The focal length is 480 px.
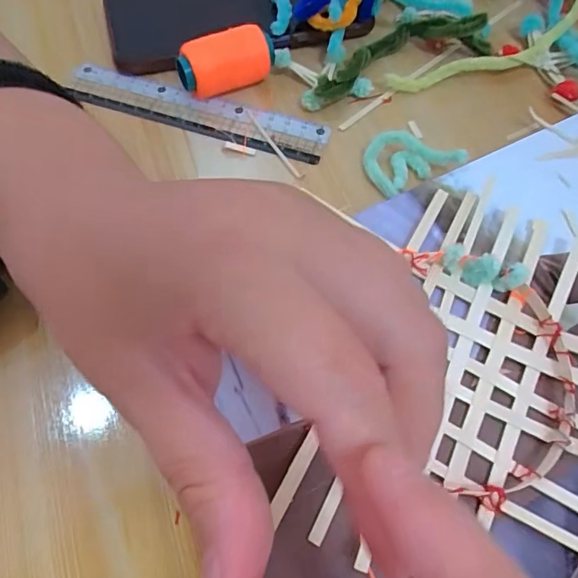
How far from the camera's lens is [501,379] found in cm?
20.3

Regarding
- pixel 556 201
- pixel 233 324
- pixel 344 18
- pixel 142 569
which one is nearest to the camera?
pixel 233 324

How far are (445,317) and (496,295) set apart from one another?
2.7 cm

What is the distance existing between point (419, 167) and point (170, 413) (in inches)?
7.86

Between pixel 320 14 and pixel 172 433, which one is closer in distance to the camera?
pixel 172 433

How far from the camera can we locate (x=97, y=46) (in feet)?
1.03

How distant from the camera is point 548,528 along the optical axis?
175mm

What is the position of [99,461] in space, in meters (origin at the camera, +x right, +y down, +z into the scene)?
(-0.076, 0.069, 0.190)

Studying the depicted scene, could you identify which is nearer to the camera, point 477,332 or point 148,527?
point 148,527

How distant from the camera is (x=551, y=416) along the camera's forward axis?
19.6cm

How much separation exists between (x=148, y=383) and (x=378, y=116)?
227 mm

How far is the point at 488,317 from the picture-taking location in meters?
0.21

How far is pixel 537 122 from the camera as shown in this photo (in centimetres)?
27.4

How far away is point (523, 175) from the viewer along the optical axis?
0.25 meters

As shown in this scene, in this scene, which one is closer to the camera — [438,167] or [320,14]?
[438,167]

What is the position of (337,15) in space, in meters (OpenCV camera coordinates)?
(0.029, -0.163, 0.285)

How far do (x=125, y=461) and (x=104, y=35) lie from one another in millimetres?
271

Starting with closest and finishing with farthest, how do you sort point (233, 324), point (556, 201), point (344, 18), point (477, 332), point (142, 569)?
point (233, 324) → point (142, 569) → point (477, 332) → point (556, 201) → point (344, 18)

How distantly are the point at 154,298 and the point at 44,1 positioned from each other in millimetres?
311

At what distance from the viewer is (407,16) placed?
0.31m

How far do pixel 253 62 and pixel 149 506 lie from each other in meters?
0.23

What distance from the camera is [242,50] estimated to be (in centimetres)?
26.9

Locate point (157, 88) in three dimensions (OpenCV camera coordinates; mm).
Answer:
(-79, -120, 285)
